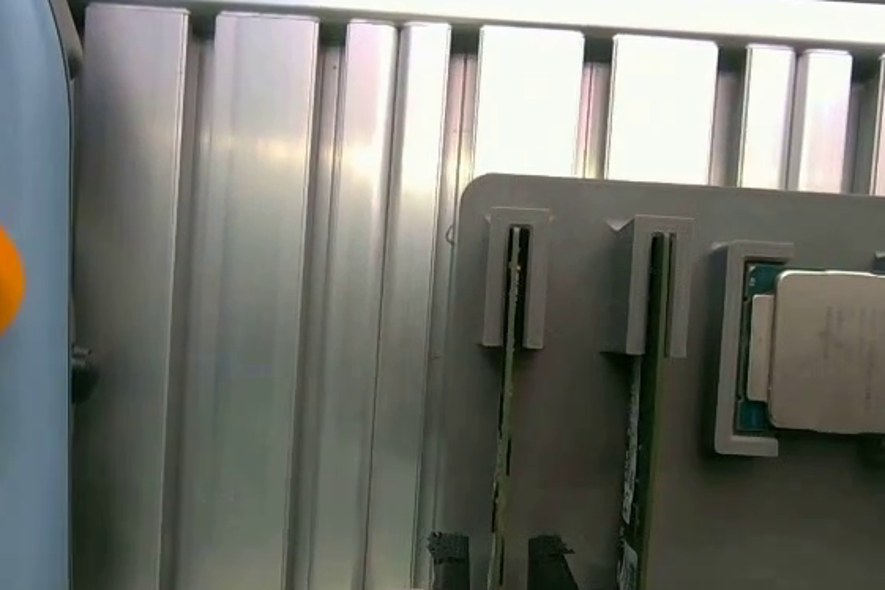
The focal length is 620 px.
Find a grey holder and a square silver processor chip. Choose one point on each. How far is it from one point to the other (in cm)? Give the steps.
Grey holder: pixel (582, 492), depth ≈ 18.0 cm
Square silver processor chip: pixel (844, 352), depth ≈ 16.4 cm
Gap across the image ≈ 7.9 cm
Depth gap = 18.0 - 16.4 = 1.6 cm
Straight-line distance = sqrt(gap across the image^2 + depth gap^2) = sqrt(7.9^2 + 1.6^2) = 8.1 cm
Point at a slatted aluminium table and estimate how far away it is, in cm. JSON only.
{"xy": [286, 291], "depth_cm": 18.5}
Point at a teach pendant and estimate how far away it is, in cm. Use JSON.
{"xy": [14, 368], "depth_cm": 15.1}
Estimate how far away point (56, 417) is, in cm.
15.6
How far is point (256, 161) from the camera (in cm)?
18.4
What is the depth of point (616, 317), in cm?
17.1
